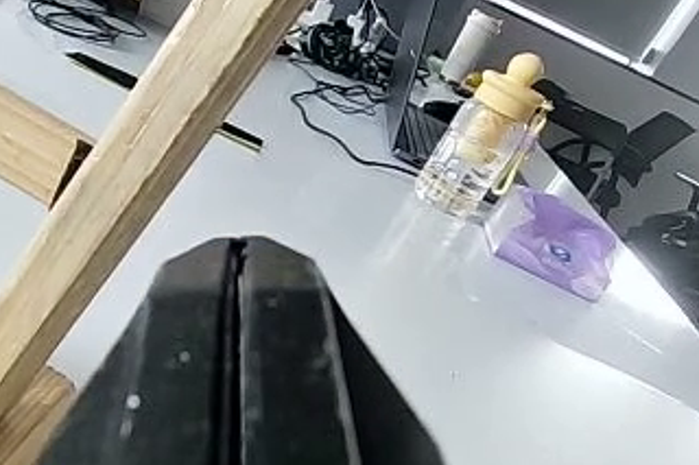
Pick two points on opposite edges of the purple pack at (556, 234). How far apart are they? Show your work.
Physical size ≈ 8.0 cm
Edges: (537, 273), (570, 207)
Apparent size = √((570 - 537)² + (273 - 207)²) = 74 px
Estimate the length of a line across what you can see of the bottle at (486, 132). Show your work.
Physical size ≈ 8.9 cm
Edges: (457, 114), (525, 156)
Apparent size = √((525 - 457)² + (156 - 114)²) = 80 px
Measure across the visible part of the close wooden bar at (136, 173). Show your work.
Physical size ≈ 2.4 cm
Edges: (97, 144), (167, 196)
Apparent size = √((167 - 97)² + (196 - 144)²) = 87 px
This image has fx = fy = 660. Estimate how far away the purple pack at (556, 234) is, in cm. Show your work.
Distance = focal length · physical size / apparent size = 660 · 8.0 / 74 = 71.4 cm
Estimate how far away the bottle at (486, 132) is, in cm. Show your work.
Distance = focal length · physical size / apparent size = 660 · 8.9 / 80 = 73.4 cm
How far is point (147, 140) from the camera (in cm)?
17.9
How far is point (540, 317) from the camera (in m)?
0.595
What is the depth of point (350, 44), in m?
1.156
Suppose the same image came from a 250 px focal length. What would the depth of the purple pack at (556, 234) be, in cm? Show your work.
Distance = focal length · physical size / apparent size = 250 · 8.0 / 74 = 27.0 cm
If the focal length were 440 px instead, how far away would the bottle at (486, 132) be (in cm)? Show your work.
Distance = focal length · physical size / apparent size = 440 · 8.9 / 80 = 49.0 cm
